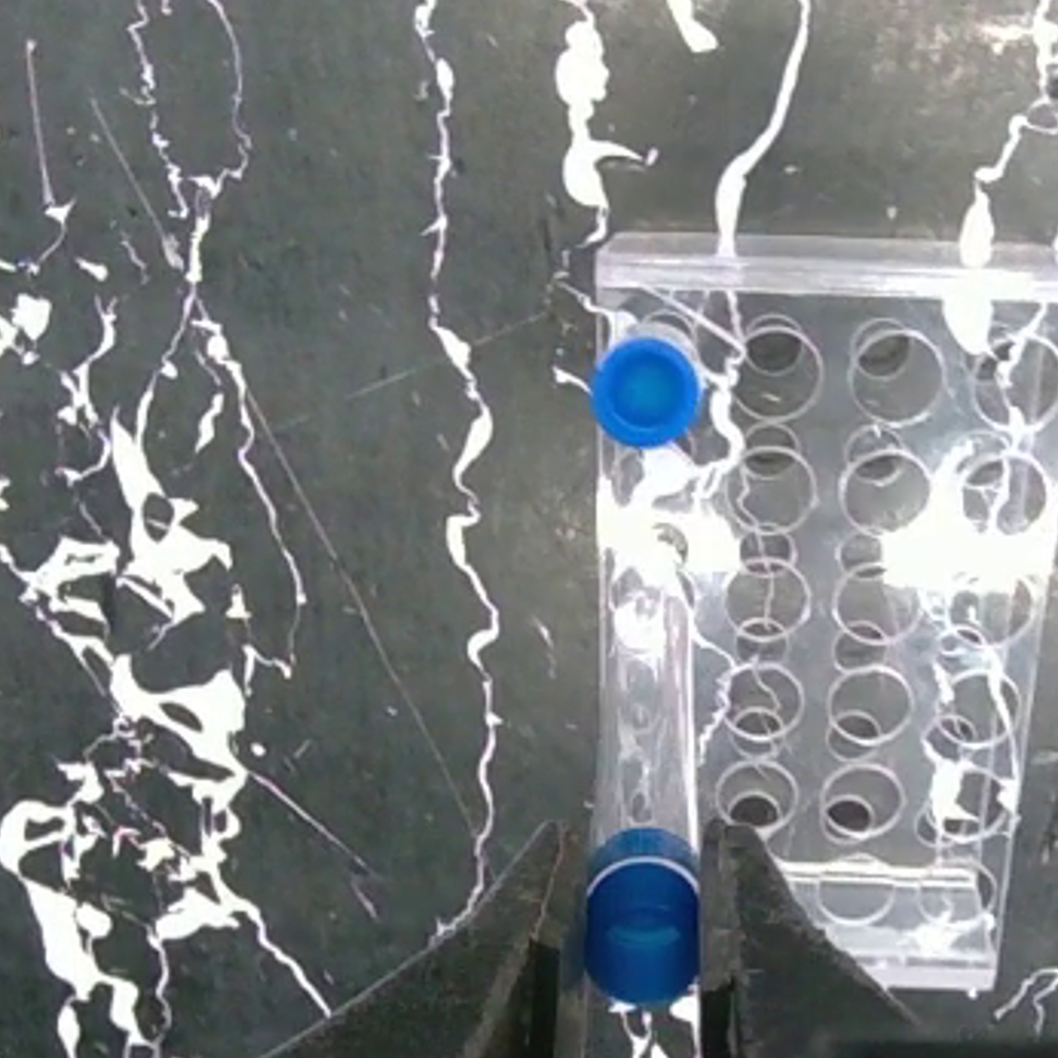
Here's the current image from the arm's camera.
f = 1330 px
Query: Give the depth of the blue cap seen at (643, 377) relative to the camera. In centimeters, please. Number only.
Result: 15.4
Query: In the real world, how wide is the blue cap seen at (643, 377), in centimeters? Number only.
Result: 1.2
